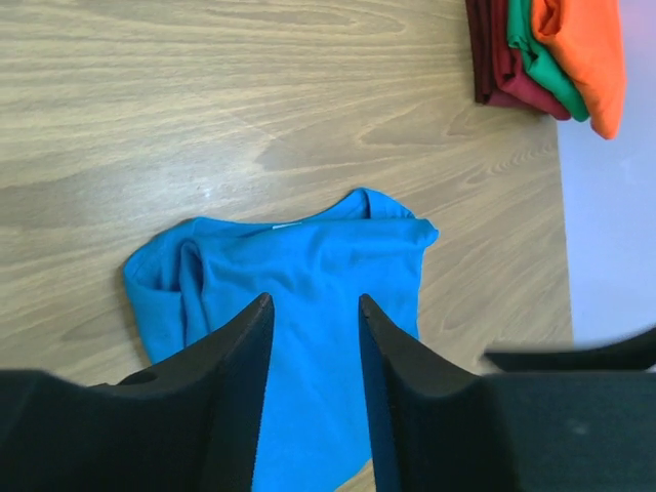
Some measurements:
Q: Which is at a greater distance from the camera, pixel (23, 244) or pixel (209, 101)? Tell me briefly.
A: Comparing pixel (23, 244) with pixel (209, 101), the object at greater depth is pixel (209, 101).
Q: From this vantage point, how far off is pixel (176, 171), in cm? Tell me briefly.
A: The distance from the camera to pixel (176, 171) is 24.3 cm.
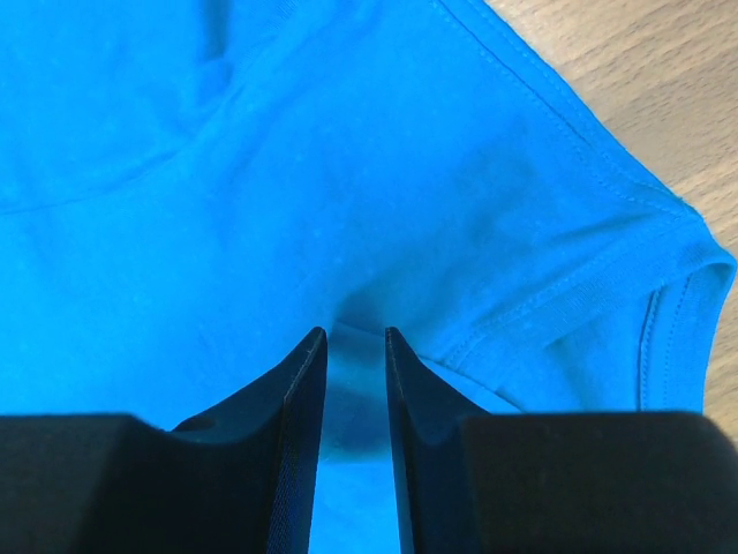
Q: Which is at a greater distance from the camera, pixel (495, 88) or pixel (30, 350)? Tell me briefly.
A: Comparing pixel (495, 88) with pixel (30, 350), the object at greater depth is pixel (30, 350).
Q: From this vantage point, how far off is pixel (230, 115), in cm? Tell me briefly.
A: The distance from the camera to pixel (230, 115) is 14.2 cm.
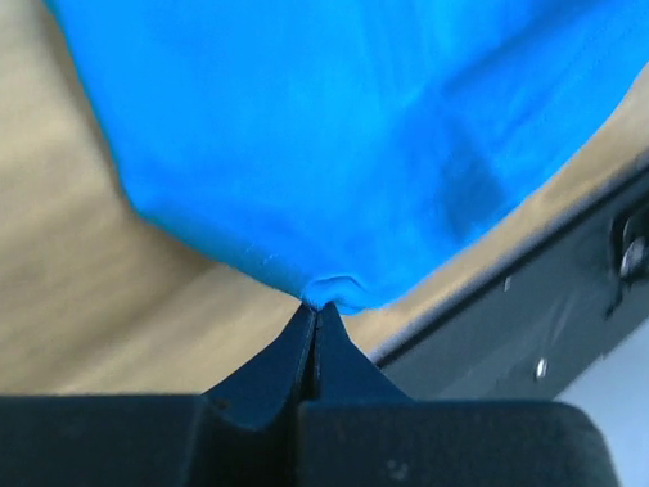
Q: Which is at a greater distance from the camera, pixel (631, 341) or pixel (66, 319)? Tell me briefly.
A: Comparing pixel (631, 341) with pixel (66, 319), the object at greater depth is pixel (631, 341).
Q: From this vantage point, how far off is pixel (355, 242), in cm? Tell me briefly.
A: The distance from the camera to pixel (355, 242) is 19.4 cm.
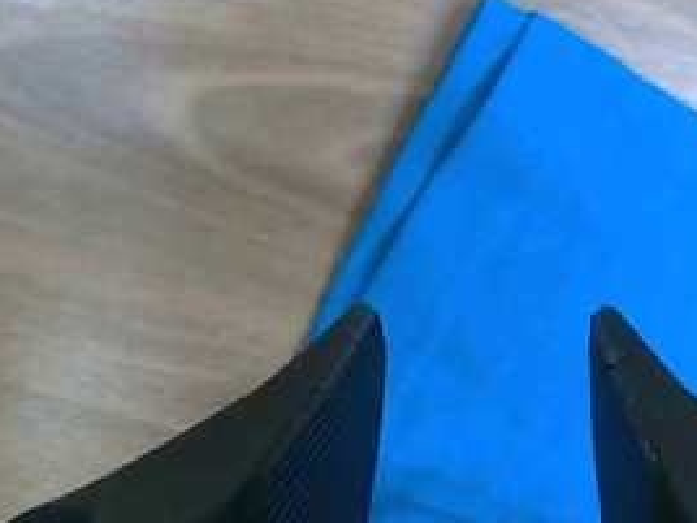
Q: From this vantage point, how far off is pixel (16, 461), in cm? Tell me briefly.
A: The distance from the camera to pixel (16, 461) is 21.8 cm.
